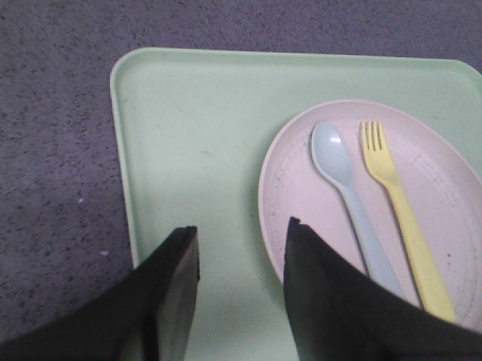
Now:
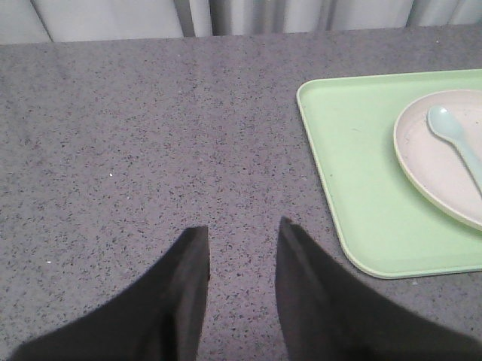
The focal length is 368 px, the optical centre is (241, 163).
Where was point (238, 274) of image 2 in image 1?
out of view
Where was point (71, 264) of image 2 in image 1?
out of view
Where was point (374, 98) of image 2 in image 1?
[241, 90]
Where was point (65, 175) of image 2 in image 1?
out of view
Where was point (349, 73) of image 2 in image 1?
[208, 35]
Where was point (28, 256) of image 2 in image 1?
out of view
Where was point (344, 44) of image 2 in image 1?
out of view
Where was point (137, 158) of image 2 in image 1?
out of view
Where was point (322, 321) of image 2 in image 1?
on the gripper
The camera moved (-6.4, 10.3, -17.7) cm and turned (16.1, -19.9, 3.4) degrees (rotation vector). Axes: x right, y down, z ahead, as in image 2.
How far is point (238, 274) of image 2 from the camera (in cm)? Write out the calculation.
In image 1: out of view, so can't triangulate
Depth by eye ≈ 31.1 cm
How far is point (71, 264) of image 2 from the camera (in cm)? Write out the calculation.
In image 1: out of view, so can't triangulate
Depth by eye ≈ 31.9 cm
